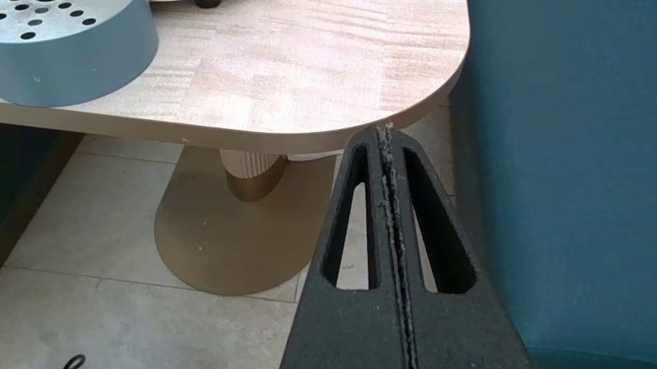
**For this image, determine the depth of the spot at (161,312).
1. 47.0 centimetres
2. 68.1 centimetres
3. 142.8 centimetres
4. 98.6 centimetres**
4

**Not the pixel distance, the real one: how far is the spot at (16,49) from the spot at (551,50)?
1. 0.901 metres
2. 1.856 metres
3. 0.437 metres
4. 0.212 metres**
1

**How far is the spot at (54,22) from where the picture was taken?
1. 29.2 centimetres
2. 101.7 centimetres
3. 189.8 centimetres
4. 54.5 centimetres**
1

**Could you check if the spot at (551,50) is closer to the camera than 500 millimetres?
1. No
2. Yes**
1

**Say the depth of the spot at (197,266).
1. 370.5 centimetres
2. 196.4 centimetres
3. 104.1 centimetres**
3

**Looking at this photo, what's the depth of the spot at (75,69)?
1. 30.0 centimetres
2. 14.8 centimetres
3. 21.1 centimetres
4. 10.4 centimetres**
1

